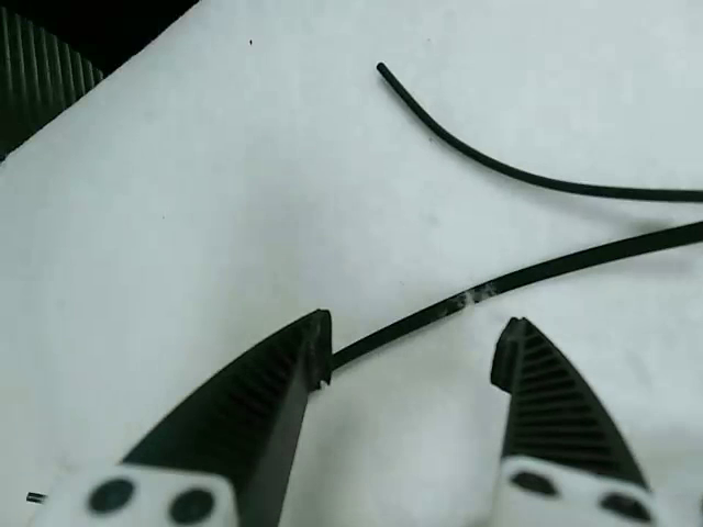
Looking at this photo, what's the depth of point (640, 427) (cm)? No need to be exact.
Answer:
I'd say 14 cm.
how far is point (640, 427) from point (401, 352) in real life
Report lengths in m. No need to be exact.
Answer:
That's roughly 0.08 m.
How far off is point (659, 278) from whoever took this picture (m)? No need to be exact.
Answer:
The depth is 0.15 m.
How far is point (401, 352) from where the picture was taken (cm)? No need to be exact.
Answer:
Looks like 18 cm.
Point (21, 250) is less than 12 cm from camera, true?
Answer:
nope
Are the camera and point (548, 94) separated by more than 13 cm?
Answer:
yep
